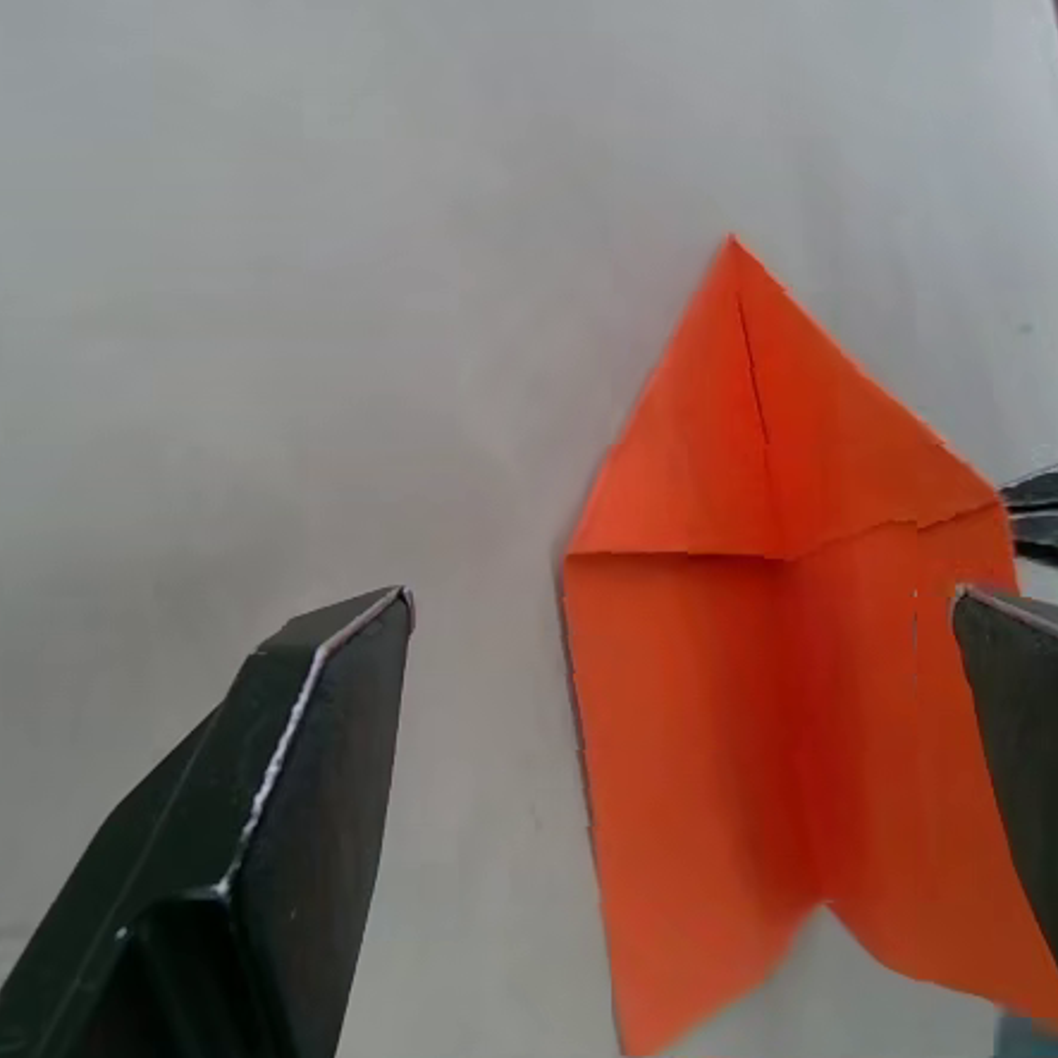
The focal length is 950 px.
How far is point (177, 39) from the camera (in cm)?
11.2
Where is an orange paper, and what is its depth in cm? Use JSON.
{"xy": [779, 536], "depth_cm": 19.8}
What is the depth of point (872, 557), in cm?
18.0
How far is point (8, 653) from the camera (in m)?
0.09
